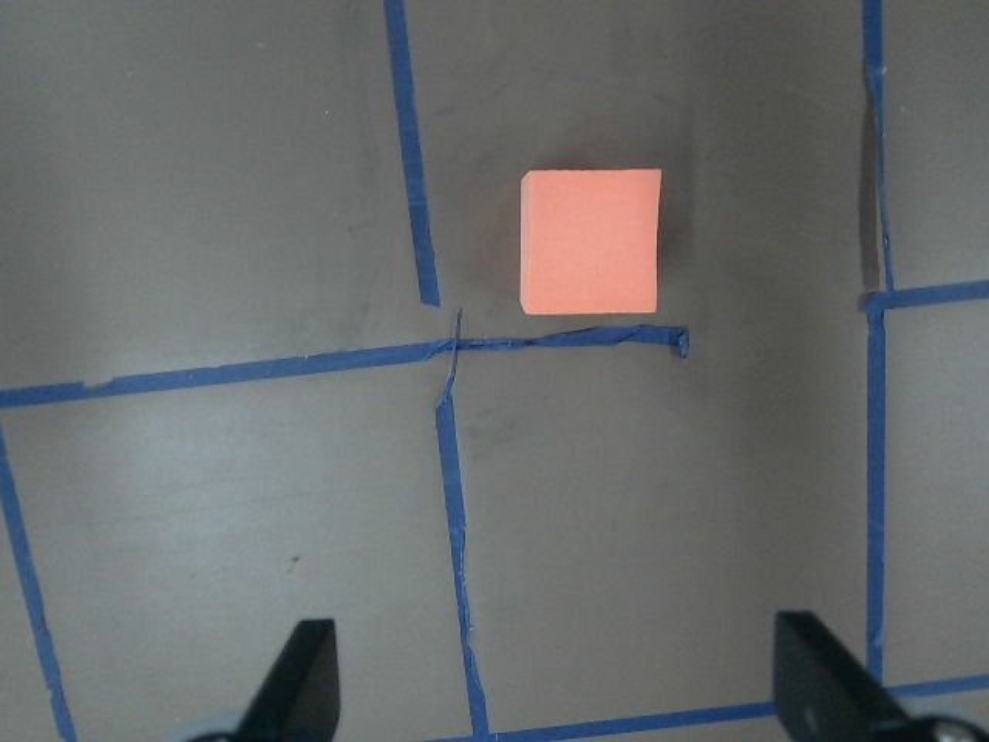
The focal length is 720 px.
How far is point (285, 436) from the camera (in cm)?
39.4
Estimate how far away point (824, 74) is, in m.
0.364
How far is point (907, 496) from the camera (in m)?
0.411
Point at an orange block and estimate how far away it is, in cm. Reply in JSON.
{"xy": [589, 220], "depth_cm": 31.7}
